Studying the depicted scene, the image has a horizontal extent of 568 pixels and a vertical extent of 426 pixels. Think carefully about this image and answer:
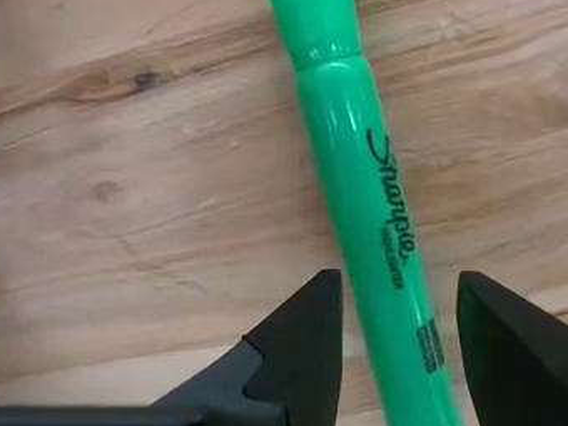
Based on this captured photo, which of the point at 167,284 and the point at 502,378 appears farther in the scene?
the point at 167,284

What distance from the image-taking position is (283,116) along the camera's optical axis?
12.8cm

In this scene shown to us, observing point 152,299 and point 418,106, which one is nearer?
point 418,106

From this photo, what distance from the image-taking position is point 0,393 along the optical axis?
0.529ft

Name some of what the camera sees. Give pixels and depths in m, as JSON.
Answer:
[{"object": "green highlighter", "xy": [368, 218], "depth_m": 0.111}]

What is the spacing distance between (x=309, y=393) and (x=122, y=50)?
0.10 meters

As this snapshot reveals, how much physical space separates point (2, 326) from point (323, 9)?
4.70 inches

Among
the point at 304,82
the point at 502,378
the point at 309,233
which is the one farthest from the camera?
the point at 309,233

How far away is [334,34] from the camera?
10.7cm

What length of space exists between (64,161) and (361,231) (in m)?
0.08

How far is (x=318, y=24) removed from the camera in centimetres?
10.7

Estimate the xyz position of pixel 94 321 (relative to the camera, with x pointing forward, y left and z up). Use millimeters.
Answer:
(151, 49, -29)

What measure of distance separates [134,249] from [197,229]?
18mm

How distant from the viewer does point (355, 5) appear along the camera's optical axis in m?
0.12

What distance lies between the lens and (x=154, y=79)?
0.13 meters

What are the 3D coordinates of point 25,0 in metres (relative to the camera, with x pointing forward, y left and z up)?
(0.132, 0.059, 0.049)

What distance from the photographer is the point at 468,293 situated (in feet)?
0.31

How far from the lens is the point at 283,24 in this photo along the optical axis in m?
0.11
